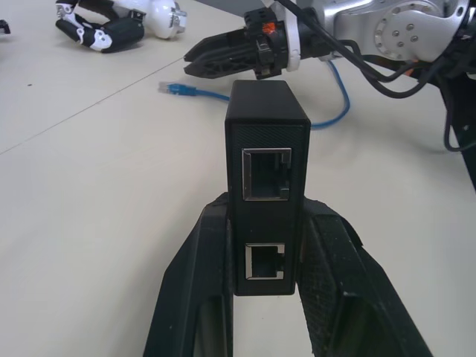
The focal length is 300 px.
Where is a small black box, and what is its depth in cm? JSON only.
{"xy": [266, 124], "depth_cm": 7.1}
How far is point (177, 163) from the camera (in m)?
0.25
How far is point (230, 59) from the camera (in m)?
0.29
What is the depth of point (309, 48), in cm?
28.4
